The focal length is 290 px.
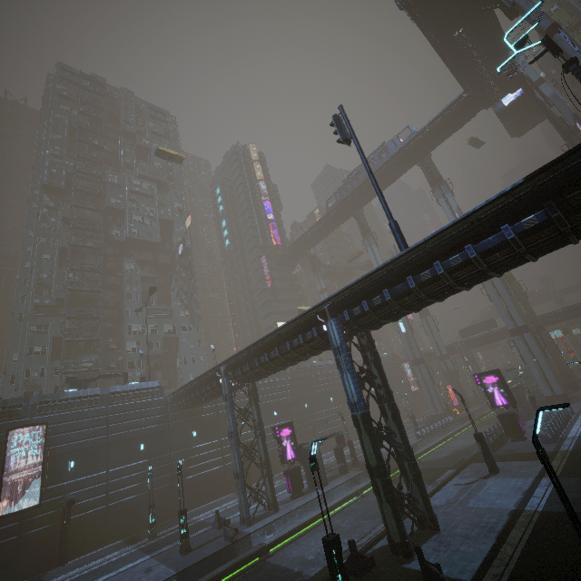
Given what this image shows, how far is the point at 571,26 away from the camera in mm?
46469

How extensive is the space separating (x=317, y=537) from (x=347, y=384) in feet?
40.2

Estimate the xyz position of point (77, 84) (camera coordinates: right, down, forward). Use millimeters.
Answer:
(-47541, -45919, 64875)

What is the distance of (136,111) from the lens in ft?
236

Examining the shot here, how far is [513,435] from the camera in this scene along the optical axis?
84.0ft

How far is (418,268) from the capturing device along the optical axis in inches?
516

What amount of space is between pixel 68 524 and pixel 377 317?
103ft

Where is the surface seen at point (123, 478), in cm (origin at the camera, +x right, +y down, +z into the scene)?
(-1643, 1858, 2866)

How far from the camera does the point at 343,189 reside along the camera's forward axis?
60125 millimetres

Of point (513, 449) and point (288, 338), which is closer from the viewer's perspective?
point (288, 338)

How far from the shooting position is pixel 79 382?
32062mm

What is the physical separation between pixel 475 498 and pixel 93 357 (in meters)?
47.1

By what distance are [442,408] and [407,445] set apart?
37.3 metres

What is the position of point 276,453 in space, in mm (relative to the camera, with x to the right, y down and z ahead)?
(-1913, 22157, 39500)

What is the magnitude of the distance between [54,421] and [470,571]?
110 feet

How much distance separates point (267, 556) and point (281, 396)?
25.7 meters

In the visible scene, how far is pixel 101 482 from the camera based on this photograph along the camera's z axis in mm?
27578

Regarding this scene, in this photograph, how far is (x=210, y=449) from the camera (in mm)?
34656

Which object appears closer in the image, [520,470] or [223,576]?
[223,576]

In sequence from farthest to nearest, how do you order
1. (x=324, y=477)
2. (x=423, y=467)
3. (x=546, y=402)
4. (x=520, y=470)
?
(x=546, y=402), (x=423, y=467), (x=324, y=477), (x=520, y=470)

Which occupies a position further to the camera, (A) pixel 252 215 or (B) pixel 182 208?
(A) pixel 252 215

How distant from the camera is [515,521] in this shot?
13305 millimetres

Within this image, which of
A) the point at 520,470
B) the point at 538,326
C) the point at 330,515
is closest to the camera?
the point at 520,470
